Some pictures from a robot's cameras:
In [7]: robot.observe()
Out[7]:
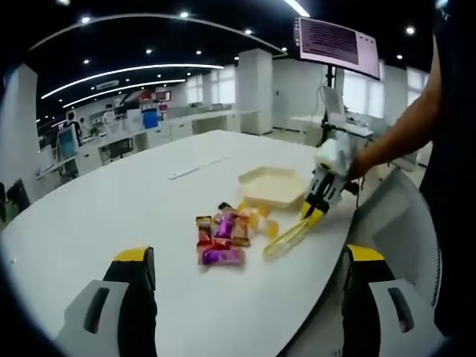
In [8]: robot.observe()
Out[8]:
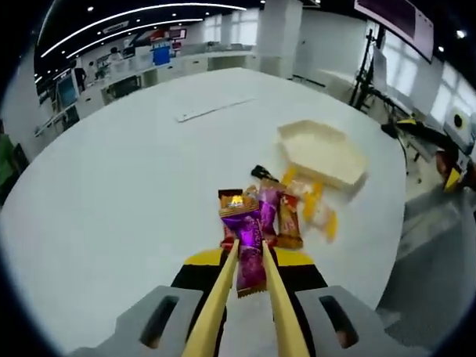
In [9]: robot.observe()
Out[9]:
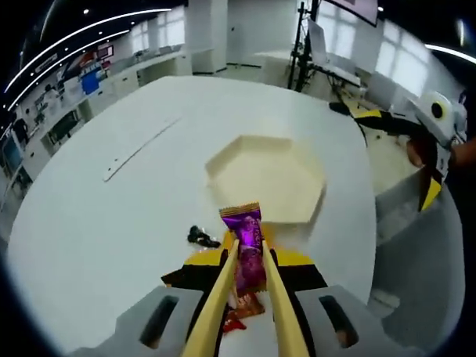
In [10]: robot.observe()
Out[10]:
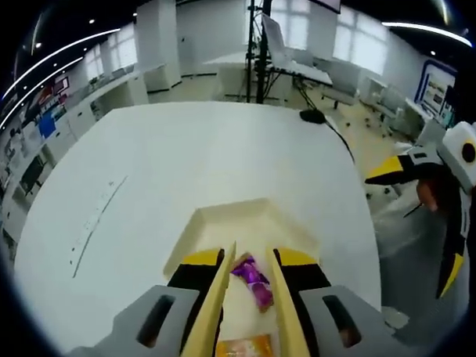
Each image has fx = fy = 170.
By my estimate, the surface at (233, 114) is 21.2 in from the camera.
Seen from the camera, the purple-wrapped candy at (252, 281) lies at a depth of 7.2 in.
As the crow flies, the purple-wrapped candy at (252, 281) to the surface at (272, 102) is 99.2 in.
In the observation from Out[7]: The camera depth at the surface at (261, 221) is 13.4 in.
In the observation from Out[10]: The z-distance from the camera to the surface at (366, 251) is 8.2 in.
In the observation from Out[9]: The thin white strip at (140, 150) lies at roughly 15.0 in from the camera.
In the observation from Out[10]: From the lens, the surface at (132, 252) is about 8.9 in away.
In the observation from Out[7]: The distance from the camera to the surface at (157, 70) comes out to 182.1 in.
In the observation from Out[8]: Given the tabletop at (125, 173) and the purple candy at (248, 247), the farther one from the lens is the tabletop.
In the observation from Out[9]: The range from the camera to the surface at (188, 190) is 11.7 in.
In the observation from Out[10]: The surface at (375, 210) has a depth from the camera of 40.6 in.
